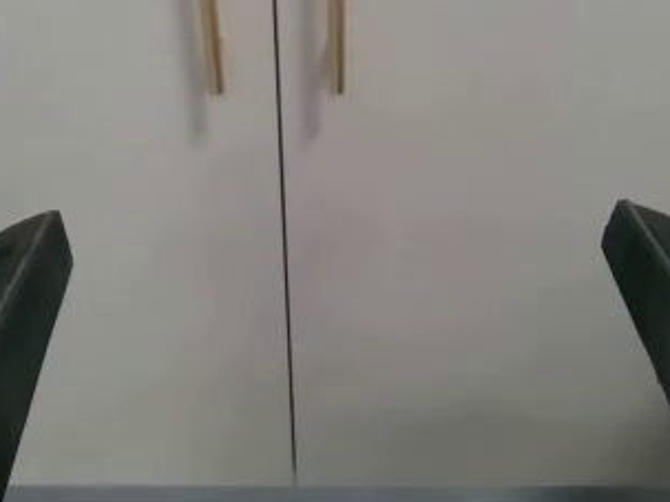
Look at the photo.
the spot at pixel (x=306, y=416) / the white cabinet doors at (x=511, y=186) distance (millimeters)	305
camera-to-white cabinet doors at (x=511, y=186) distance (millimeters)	576
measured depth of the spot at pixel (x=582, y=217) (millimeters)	594
